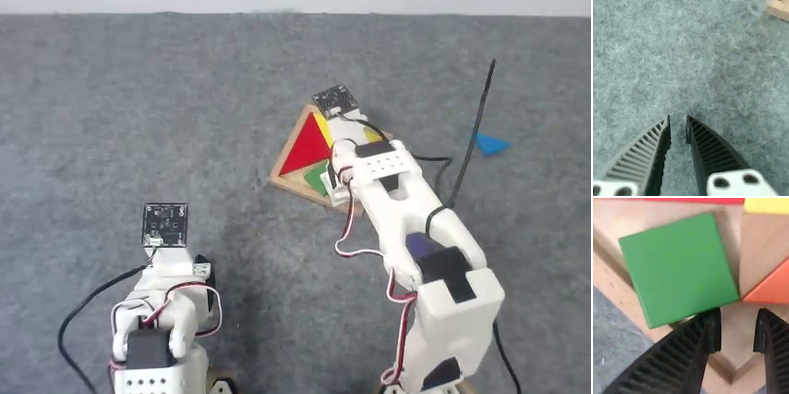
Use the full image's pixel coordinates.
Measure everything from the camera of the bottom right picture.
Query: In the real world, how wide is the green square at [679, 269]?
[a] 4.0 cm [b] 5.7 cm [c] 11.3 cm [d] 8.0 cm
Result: a
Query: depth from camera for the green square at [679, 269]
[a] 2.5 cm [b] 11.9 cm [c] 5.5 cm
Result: b
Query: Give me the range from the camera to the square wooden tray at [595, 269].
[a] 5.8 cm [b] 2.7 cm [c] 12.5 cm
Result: c
